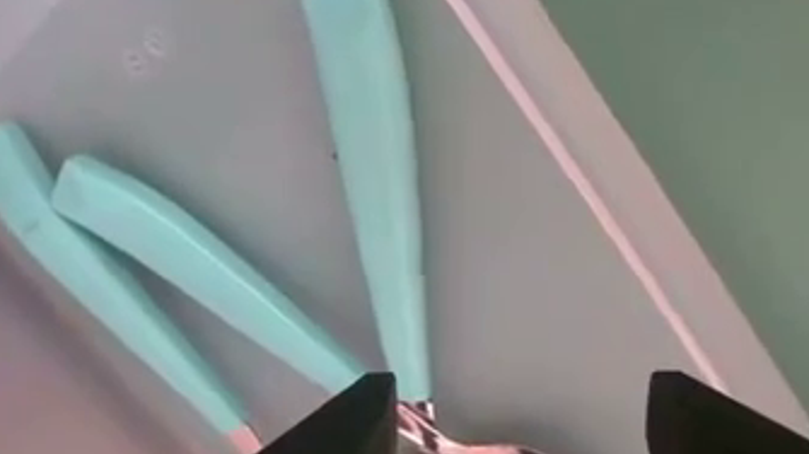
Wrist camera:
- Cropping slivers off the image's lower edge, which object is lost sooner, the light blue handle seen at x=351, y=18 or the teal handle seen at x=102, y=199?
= the teal handle
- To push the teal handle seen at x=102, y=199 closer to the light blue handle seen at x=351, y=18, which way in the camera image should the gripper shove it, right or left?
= right
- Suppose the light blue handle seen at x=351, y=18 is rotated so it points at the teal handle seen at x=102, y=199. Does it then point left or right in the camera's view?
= left
